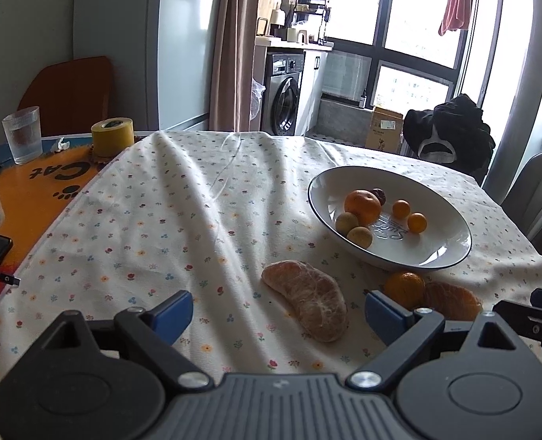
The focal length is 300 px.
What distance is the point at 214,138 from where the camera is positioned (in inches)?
21.55

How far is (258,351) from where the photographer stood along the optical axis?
0.661 feet

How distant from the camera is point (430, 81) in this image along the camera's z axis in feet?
7.648

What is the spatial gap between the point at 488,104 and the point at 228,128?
1.655 meters

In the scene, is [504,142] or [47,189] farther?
[504,142]

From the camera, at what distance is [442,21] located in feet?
5.194

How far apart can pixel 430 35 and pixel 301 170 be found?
8.861 feet

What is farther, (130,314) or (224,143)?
(224,143)

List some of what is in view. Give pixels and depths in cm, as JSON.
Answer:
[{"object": "yellow tape roll", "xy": [111, 136], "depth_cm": 44.5}]

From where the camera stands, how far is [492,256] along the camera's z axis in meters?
0.327

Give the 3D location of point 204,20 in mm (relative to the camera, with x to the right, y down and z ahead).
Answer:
(-269, -795, 956)

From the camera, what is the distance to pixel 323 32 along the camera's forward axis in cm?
235.4

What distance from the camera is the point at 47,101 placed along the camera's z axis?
0.818 metres

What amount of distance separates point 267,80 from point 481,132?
3.924 ft

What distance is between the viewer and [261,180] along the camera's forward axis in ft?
1.374

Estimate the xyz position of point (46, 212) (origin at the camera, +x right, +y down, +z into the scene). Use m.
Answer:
(-0.307, -0.012, 0.316)

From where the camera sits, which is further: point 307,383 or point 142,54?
point 142,54

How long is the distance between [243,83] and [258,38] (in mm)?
386
